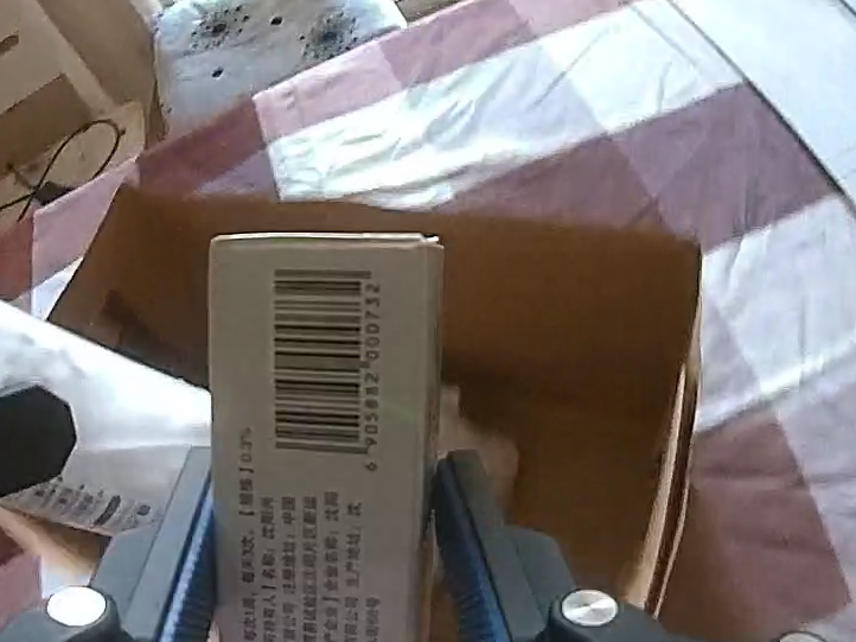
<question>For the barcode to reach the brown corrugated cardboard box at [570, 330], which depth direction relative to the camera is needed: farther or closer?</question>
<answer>farther</answer>
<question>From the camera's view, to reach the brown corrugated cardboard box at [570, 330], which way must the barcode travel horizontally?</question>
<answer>right</answer>
